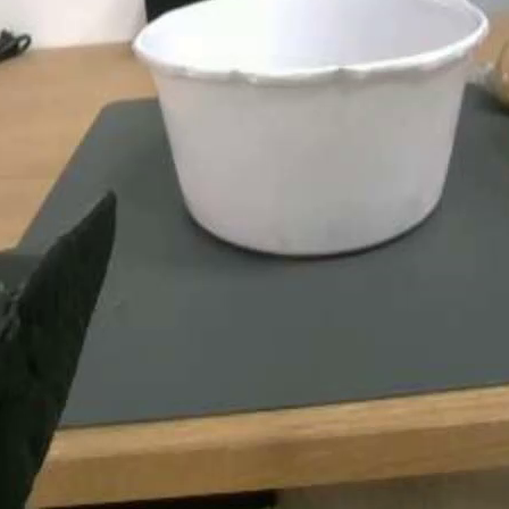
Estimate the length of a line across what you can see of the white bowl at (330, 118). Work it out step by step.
Actual span ≈ 17.9 cm
Edges: (164, 129), (460, 111)
Apparent span = √((460 − 164)² + (129 − 111)²) = 297 px
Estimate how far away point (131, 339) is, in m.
0.287
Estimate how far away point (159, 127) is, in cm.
51.8
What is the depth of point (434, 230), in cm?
35.0
